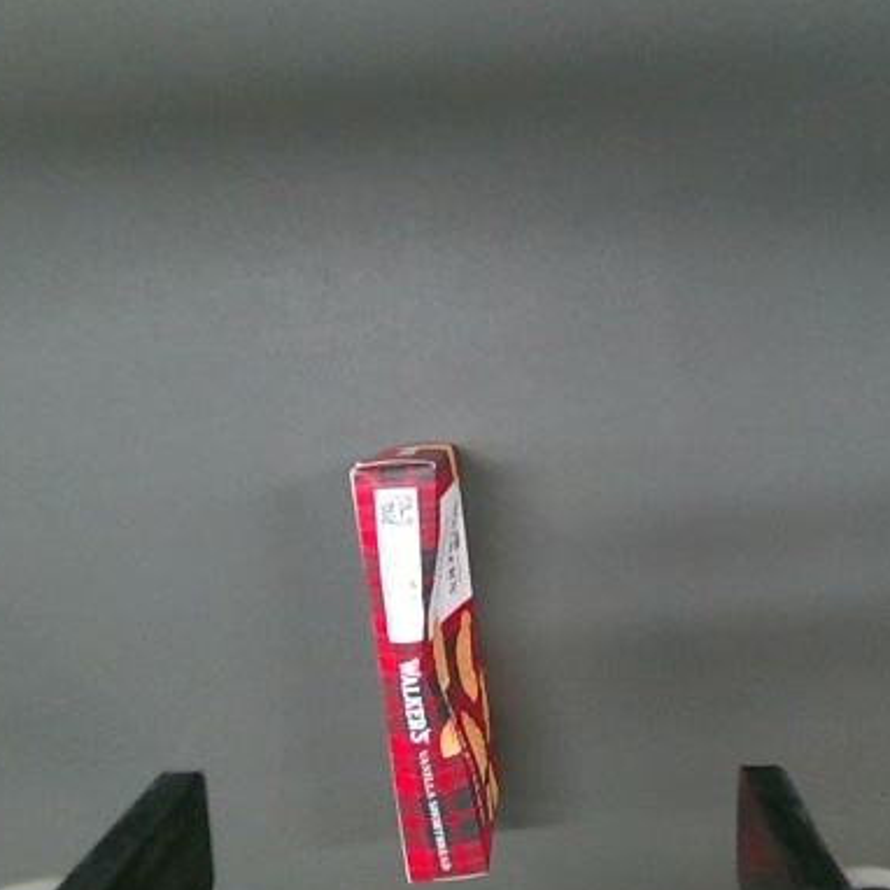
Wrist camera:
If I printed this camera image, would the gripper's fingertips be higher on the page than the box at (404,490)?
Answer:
no
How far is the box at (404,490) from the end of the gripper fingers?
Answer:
about 274 millimetres
